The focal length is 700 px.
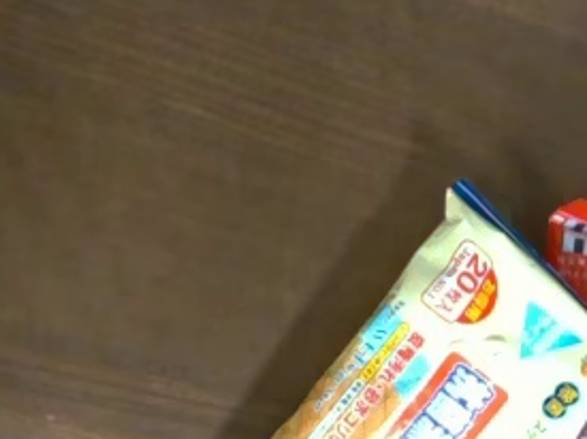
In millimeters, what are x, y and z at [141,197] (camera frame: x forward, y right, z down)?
(370, -81, -11)

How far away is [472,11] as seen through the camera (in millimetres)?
393

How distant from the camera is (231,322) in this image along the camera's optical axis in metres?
0.37

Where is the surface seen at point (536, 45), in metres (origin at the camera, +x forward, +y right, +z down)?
(0.396, 0.136, -0.096)

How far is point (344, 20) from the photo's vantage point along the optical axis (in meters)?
0.39

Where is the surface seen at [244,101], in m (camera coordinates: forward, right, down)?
(0.378, -0.027, -0.063)

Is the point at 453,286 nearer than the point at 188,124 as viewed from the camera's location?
Yes

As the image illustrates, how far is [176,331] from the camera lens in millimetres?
368

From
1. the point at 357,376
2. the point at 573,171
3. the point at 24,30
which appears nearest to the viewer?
the point at 357,376

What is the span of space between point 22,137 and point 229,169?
0.11 m

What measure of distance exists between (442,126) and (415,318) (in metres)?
0.11

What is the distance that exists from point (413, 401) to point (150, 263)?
154 mm

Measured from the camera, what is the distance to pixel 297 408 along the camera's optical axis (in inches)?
14.67

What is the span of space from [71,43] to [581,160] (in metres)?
0.29

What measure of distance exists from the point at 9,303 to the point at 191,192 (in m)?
0.11

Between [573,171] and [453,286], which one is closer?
[453,286]

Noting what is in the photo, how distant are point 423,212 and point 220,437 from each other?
0.17 meters

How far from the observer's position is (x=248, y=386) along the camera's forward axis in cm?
37.0

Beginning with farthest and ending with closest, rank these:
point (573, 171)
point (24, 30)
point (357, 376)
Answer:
point (573, 171) → point (24, 30) → point (357, 376)

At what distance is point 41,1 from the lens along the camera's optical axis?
36.9cm

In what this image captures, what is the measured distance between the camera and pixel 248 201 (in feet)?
1.23

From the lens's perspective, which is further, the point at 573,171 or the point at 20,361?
the point at 573,171

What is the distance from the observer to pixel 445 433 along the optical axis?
1.116 feet
